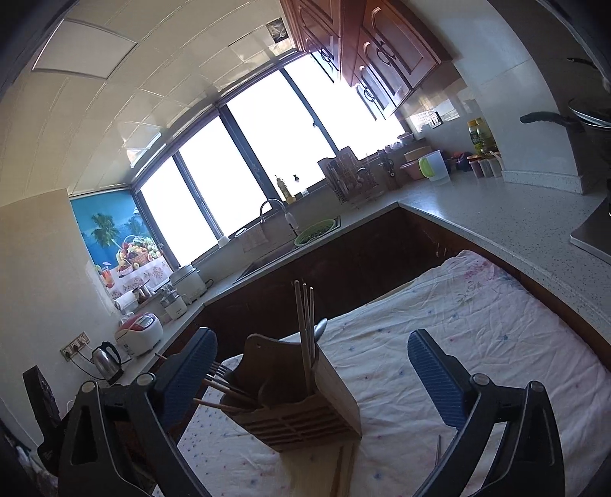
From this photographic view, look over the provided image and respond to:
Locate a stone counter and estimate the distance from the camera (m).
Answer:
(497,218), 0.435 m

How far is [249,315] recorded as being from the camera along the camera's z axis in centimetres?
151.1

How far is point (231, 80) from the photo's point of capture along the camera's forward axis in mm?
1551

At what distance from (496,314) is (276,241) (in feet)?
5.619

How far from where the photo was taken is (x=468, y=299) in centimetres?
36.5

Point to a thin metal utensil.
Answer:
(438, 451)

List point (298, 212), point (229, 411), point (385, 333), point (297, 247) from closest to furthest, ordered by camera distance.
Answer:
point (229, 411), point (385, 333), point (297, 247), point (298, 212)

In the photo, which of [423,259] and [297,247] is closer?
[423,259]

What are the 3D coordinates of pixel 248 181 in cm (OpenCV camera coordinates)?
(-55.7, -72.9, 197.2)

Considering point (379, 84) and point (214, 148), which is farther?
point (214, 148)

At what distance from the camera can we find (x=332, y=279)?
137.1cm

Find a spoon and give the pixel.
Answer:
(320, 329)

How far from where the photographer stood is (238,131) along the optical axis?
181.1 centimetres

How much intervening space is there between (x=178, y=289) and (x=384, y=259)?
1.604 m

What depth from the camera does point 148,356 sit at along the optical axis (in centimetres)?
100.9

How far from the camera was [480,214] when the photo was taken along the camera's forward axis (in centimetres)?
50.7

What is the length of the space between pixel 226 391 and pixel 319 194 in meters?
1.631

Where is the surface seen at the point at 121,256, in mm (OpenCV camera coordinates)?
(-1728, -56, 1634)

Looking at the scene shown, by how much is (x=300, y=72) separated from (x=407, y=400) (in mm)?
2304

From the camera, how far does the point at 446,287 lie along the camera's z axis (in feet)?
1.420
